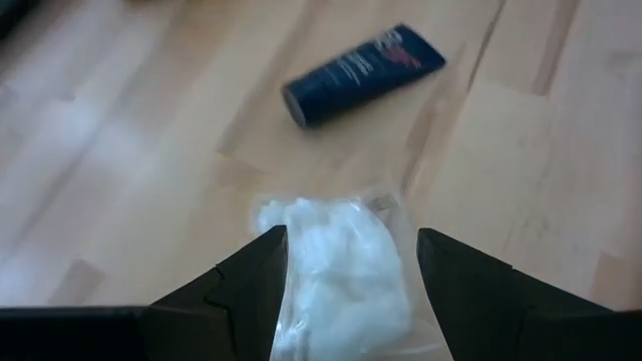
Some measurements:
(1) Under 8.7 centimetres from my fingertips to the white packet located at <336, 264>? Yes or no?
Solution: Yes
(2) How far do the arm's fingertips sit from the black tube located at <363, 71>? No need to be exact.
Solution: roughly 12 centimetres
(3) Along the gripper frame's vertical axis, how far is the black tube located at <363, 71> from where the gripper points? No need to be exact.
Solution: Up: 5 centimetres
